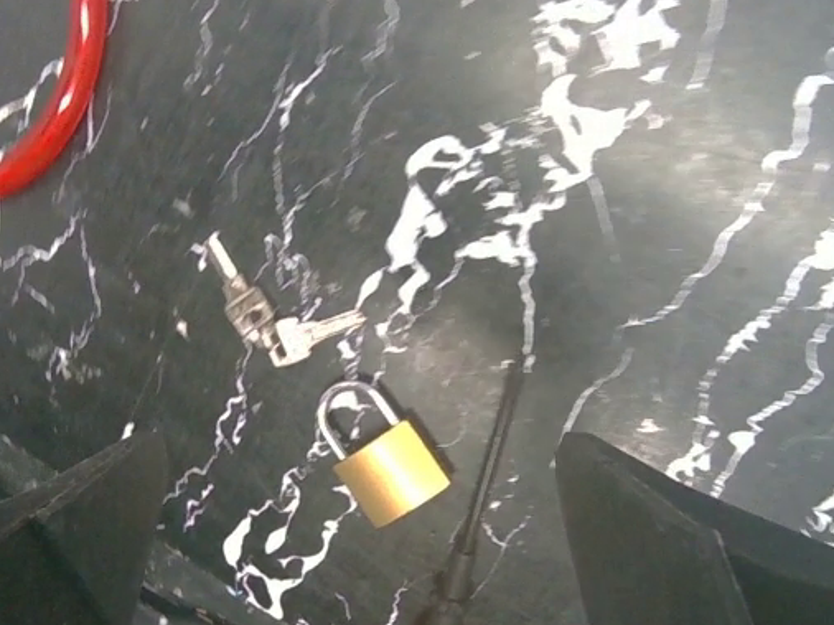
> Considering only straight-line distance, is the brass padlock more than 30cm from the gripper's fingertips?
No
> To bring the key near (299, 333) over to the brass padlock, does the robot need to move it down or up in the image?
Down
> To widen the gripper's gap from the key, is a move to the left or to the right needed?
Right
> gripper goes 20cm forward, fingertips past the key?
Yes
